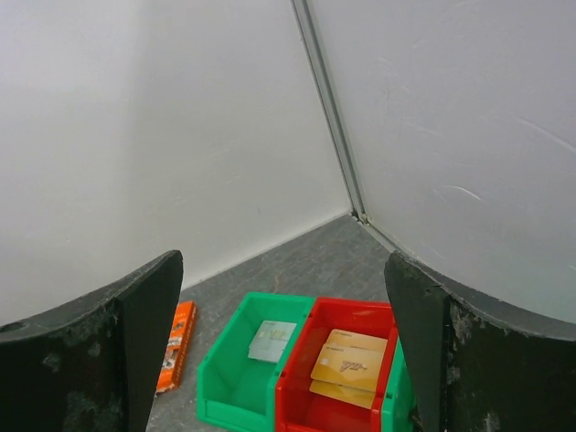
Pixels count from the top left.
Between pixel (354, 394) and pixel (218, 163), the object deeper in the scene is pixel (218, 163).
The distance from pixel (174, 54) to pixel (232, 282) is 446 millimetres.
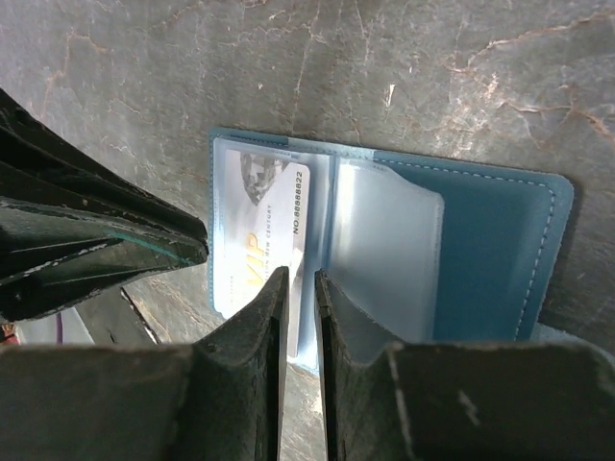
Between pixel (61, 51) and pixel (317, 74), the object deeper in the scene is pixel (61, 51).
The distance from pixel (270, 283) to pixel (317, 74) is 81 millimetres.
